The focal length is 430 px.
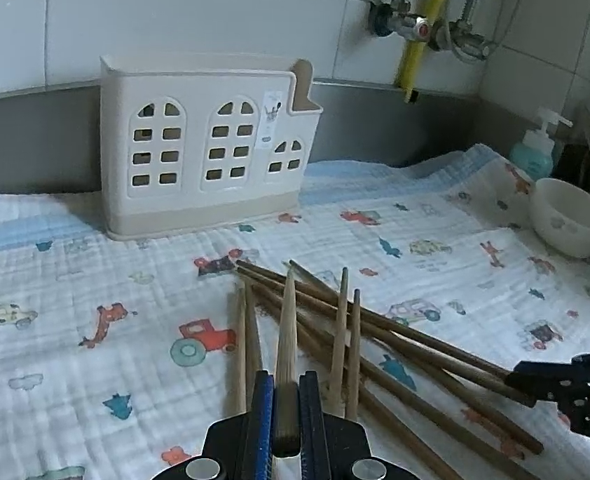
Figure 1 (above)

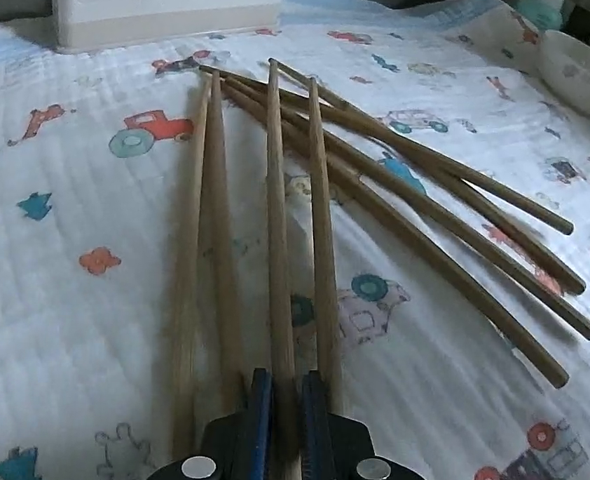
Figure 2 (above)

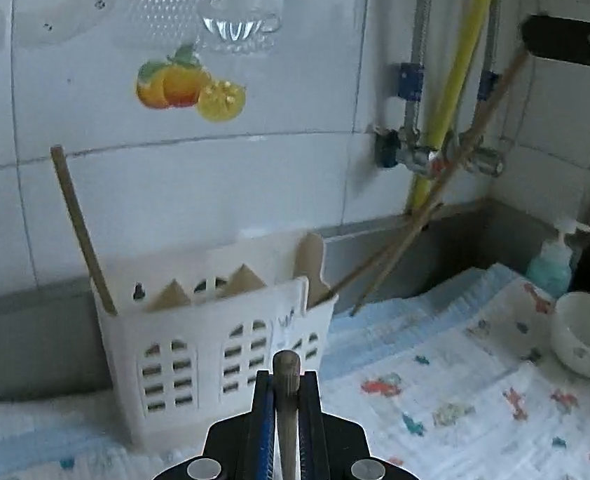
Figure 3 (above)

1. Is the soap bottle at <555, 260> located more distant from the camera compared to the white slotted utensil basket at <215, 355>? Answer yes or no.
yes
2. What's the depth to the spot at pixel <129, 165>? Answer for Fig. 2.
About 0.182 m from the camera.
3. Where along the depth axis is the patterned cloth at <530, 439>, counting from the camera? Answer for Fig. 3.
It's roughly 0.345 m from the lens.
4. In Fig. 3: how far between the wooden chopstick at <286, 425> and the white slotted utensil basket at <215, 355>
I'd say 0.196 m.
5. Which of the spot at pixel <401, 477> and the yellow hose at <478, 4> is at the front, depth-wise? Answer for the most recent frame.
It's the spot at pixel <401, 477>.
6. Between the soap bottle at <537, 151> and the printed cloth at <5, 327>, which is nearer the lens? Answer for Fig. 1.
That's the printed cloth.
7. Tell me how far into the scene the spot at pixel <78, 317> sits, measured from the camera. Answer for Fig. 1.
Approximately 0.257 m.
